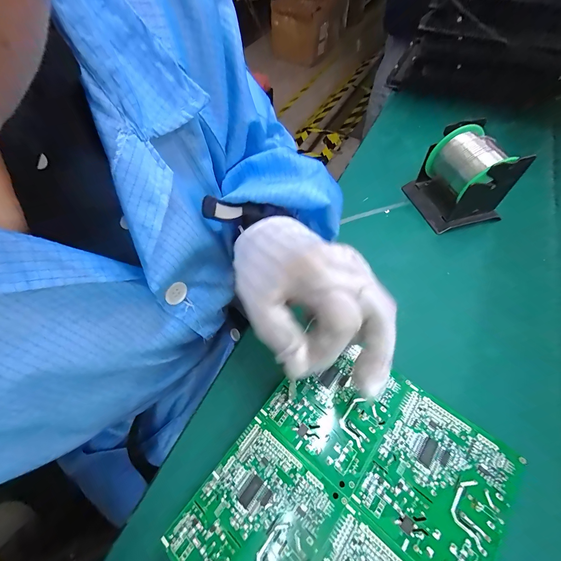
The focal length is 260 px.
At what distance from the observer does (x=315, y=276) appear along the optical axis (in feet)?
0.52

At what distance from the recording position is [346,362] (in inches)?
8.94

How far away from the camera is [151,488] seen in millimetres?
209

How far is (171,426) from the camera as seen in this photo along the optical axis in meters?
0.34

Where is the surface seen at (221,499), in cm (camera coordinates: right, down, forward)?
(-4.0, 15.1, 18.1)

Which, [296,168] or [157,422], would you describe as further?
[157,422]

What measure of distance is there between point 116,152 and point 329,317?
151 mm

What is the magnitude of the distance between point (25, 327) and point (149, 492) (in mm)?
156

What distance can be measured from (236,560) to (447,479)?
149 mm

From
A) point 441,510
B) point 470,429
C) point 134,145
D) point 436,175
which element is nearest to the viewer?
point 134,145

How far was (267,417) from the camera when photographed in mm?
207

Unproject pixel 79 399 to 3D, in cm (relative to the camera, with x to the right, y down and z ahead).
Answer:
(-14.0, 8.3, 18.4)

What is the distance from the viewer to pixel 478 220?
317 millimetres

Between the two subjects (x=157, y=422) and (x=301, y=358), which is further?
(x=157, y=422)

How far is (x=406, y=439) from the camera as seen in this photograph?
0.641 feet

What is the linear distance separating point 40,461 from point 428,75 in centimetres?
72.9

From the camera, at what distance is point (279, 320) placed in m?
0.17

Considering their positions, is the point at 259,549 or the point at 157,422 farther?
the point at 157,422

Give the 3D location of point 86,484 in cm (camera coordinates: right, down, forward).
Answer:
(-25.8, 27.2, 35.1)

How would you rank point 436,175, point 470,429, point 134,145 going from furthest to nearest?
point 436,175 → point 470,429 → point 134,145

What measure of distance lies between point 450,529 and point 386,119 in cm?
53.9

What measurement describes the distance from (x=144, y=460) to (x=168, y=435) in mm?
42

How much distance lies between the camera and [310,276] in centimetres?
15.8
